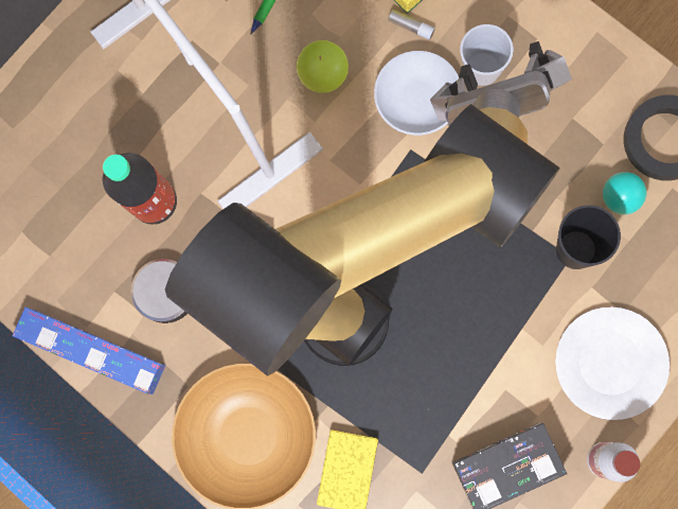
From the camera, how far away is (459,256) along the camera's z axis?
1.506m

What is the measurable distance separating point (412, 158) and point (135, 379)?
480 mm

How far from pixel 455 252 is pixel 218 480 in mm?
439

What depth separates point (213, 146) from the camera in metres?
1.553

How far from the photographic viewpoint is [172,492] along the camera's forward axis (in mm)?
1836

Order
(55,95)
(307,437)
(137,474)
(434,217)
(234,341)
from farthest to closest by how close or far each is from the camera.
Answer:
1. (137,474)
2. (55,95)
3. (307,437)
4. (434,217)
5. (234,341)

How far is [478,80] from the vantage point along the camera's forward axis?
1.507 m

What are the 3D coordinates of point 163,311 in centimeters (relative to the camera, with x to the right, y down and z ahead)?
(-23.5, 7.6, 148.5)

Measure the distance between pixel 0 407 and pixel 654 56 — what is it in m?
1.010

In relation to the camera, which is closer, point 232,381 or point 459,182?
point 459,182

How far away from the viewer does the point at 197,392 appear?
1.465 meters

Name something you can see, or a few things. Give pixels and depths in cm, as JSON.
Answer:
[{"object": "sponge", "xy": [346, 471], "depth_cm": 144.5}, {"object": "bottle", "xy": [613, 461], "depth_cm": 130.9}, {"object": "box", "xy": [509, 468], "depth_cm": 138.6}, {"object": "battery", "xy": [411, 24], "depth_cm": 154.4}]

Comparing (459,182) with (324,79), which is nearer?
(459,182)

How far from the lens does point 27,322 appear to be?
1.491 meters

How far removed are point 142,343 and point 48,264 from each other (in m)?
0.174

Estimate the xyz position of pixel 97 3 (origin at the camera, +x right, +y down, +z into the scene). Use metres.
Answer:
(-0.347, -0.361, 1.597)

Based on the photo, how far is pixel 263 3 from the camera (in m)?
1.566

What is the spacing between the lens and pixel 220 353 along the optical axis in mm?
1506
